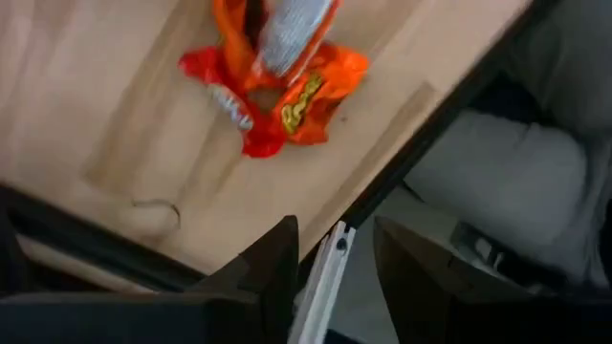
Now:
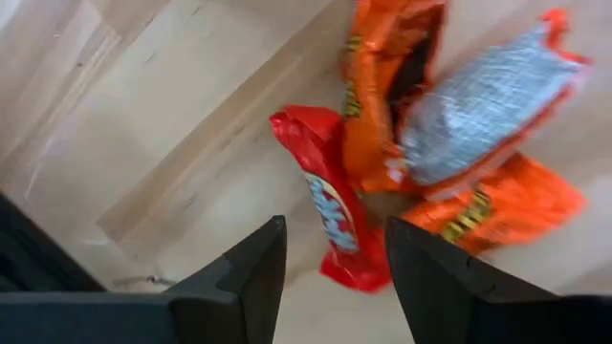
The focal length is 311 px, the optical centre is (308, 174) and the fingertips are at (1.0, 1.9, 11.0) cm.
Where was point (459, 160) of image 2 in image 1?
[293, 55]
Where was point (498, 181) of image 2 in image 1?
[325, 64]
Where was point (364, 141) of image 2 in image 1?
[236, 57]
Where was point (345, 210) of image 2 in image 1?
[239, 100]
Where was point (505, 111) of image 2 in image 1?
[308, 20]
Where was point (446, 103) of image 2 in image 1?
[276, 25]
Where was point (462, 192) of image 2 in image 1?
[301, 74]
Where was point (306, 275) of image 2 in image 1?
[240, 163]
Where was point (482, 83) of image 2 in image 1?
[291, 7]
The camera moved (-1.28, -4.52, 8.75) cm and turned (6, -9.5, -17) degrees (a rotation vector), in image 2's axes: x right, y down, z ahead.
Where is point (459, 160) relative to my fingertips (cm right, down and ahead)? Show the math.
Match in image 1: (293, 55)
Lens distortion: small
Without the rotation = (293, 55) rotated by (-6, 9.5, 17) degrees = (374, 98)
Shift in x = 374 - 459 = -85 px
Pixels from centre = 374 - 308 = 66 px
Depth = (focal length * move right - pixels from centre * move ahead) / shift = (311 * (-1.28) - 66 * 8.75) / (-85) = (-398.08 - 577.5) / (-85) = -975.58 / (-85) = 11.5 cm
Right of the camera = (x - centre x) * depth / focal length = (459 - 308) * 11.5 / 311 = 5.6 cm
Down from the camera = (y - centre y) * depth / focal length = (160 - 174) * 11.5 / 311 = -0.5 cm
Offset = (right, down, depth) - fingertips = (5.6, -0.5, 11.5) - (1.0, 1.9, 11.0) = (4.6, -2.4, 0.5) cm
Would closing now pinch that exact spot? no
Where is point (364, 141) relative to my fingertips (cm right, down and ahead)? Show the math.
Match in image 1: (236, 57)
Lens distortion: small
Without the rotation = (236, 57) rotated by (-6, 9.5, 17) degrees = (320, 86)
Shift in y = 86 - 141 = -55 px
Pixels from centre = 86 - 174 = -88 px
Depth = (focal length * move down - pixels from centre * move ahead) / shift = (311 * (-4.52) - (-88) * 8.75) / (-55) = (-1405.72 - (-770)) / (-55) = -635.72 / (-55) = 11.6 cm
Right of the camera = (x - centre x) * depth / focal length = (364 - 308) * 11.6 / 311 = 2.1 cm
Down from the camera = (y - centre y) * depth / focal length = (141 - 174) * 11.6 / 311 = -1.2 cm
Offset = (right, down, depth) - fingertips = (2.1, -1.2, 11.6) - (1.0, 1.9, 11.0) = (1.1, -3.1, 0.6) cm
Would closing now pinch that exact spot? no
